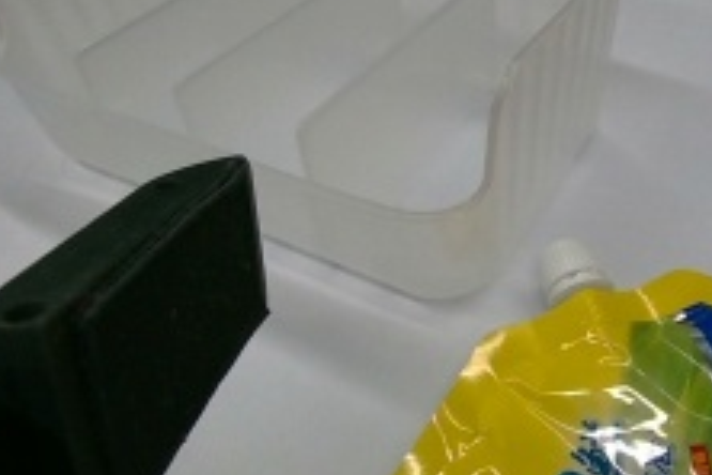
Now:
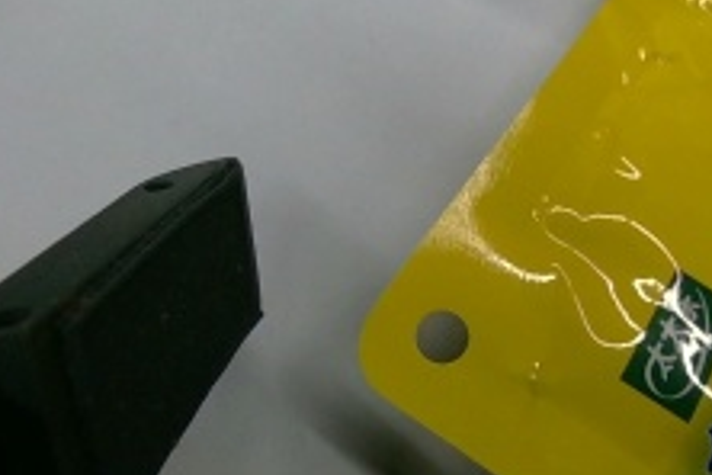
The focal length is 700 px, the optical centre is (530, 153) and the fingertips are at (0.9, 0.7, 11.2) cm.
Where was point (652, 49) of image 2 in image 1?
[475, 429]
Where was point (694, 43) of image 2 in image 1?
[503, 420]
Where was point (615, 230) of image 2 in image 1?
out of view
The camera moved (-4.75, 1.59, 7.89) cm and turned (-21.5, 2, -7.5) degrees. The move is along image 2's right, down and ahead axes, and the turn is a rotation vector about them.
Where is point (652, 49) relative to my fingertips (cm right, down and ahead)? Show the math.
In image 1: (475, 429)
Lens distortion: small
Corrected for the turn = (475, 429) rotated by (21.5, -2, 7.5) degrees = (438, 144)
Disparity in x = 438 - 652 = -214 px
Pixels from centre = 438 - 530 = -92 px
Depth = (focal length * move right - pixels from centre * move ahead) / disparity = (700 * (-4.75) - (-92) * 7.89) / (-214) = (-3325 - (-725.88)) / (-214) = -2599.12 / (-214) = 12.1 cm
Right of the camera = (x - centre x) * depth / focal length = (652 - 530) * 12.1 / 700 = 2.1 cm
Down from the camera = (y - centre y) * depth / focal length = (49 - 153) * 12.1 / 700 = -1.8 cm
From the fingertips = (right, down, depth) - fingertips = (2.1, -1.8, 12.1) - (0.9, 0.7, 11.2) = (1.2, -2.5, 0.9) cm
Is that point where the fingertips would close? no
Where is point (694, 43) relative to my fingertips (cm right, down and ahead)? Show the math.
In image 1: (503, 420)
Lens distortion: small
Corrected for the turn = (503, 420) rotated by (21.5, -2, 7.5) degrees = (465, 139)
Disparity in x = 465 - 694 = -229 px
Pixels from centre = 465 - 530 = -65 px
Depth = (focal length * move right - pixels from centre * move ahead) / disparity = (700 * (-4.75) - (-65) * 7.89) / (-229) = (-3325 - (-512.85)) / (-229) = -2812.15 / (-229) = 12.3 cm
Right of the camera = (x - centre x) * depth / focal length = (694 - 530) * 12.3 / 700 = 2.9 cm
Down from the camera = (y - centre y) * depth / focal length = (43 - 153) * 12.3 / 700 = -1.9 cm
From the fingertips = (right, down, depth) - fingertips = (2.9, -1.9, 12.3) - (0.9, 0.7, 11.2) = (2.0, -2.6, 1.1) cm
Is that point where the fingertips would close? no
